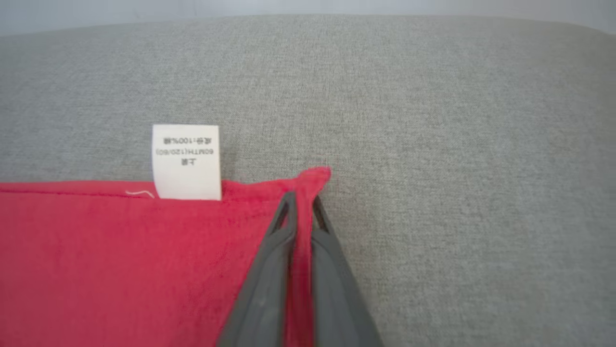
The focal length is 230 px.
Q1. To grasp the white label seen at (x=185, y=143), what opening width is needed?
A1. around 26 millimeters

Q2. I'd like to know the distance between the white label seen at (x=185, y=143) and the red cloth seen at (x=125, y=265).
A2. around 57 millimeters

Q3. Estimate how far from the lens the red cloth seen at (x=125, y=265) is.
A3. around 95 millimeters

